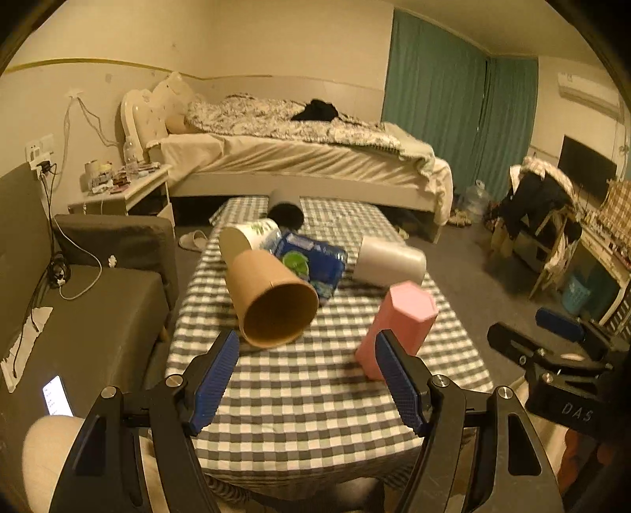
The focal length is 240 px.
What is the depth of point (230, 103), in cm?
153.9
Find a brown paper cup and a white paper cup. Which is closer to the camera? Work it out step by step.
Brown paper cup: pixel (275, 305), depth ≈ 29.2 cm
White paper cup: pixel (261, 234), depth ≈ 33.9 cm
Depths: 29.2 < 33.9
Closer to the camera: brown paper cup
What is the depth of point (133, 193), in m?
0.76
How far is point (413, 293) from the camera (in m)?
0.21
